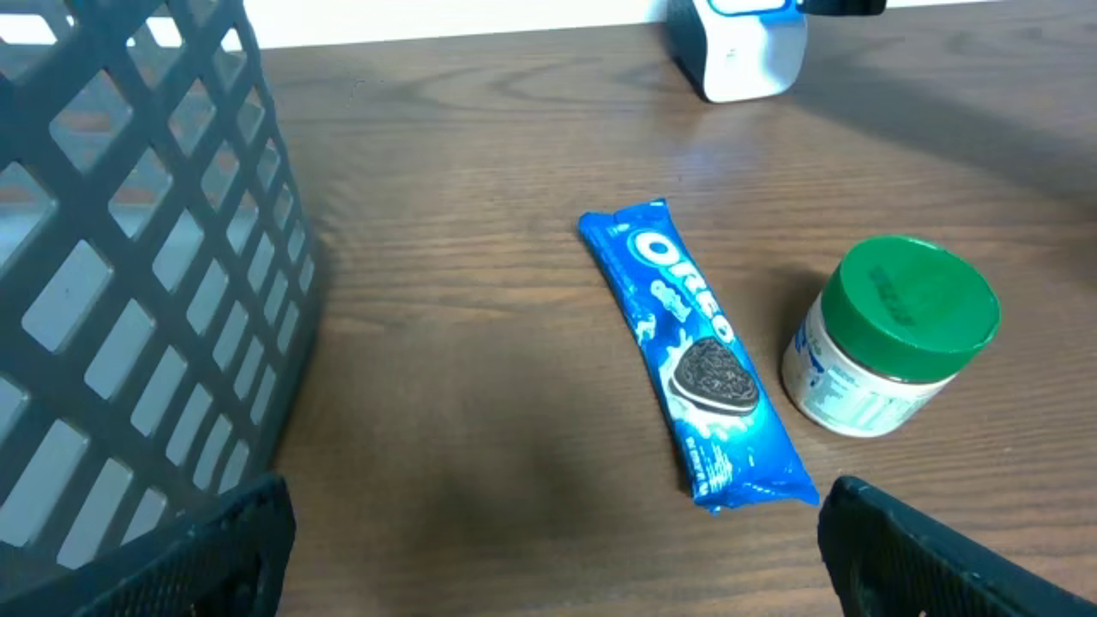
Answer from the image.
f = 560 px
**To move the jar lid away from the middle of the image, do I slide it left or right?**
right

**Is the pixel column number of the cookie wrapper lower than that of the image's centre column?**
no

**Would you be wrong to say the jar lid is in neither the centre nor the left of the picture?**
no

**If the cookie wrapper had to be moved to sit on the centre marker, should it go right or left?**
left

**Scanning this photo from top to bottom, which do you reach first, the cookie wrapper or the jar lid?**
the jar lid

